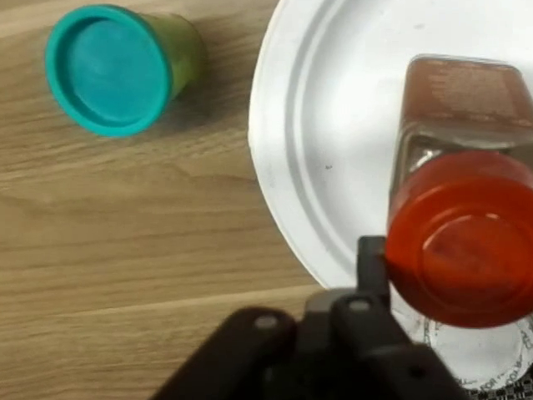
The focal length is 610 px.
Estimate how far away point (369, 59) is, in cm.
27.0
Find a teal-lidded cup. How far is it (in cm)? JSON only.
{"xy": [123, 55], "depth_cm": 23.8}
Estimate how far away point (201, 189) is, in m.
0.310
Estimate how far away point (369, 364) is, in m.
0.099
